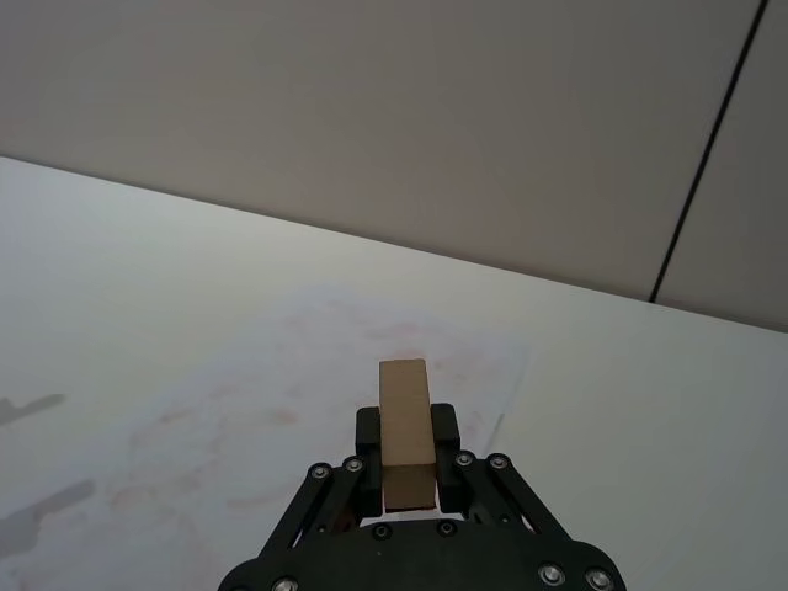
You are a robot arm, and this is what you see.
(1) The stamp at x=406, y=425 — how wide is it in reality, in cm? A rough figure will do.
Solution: 2cm
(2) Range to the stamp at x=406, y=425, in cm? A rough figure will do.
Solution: 17cm
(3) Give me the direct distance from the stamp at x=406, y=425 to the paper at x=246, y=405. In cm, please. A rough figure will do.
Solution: 17cm
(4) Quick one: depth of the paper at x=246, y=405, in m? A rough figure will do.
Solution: 0.31m
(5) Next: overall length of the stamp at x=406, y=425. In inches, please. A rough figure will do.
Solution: 2in
